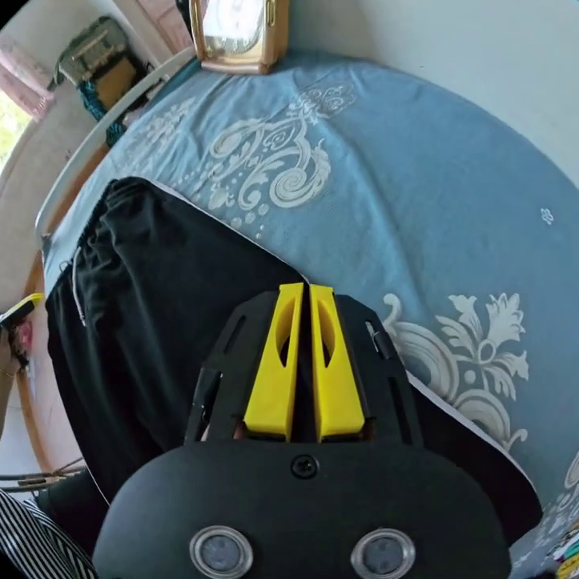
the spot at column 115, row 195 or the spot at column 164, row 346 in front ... spot at column 164, row 346
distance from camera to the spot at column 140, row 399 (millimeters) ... 226
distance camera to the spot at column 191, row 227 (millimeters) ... 261
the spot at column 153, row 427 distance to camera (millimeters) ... 213
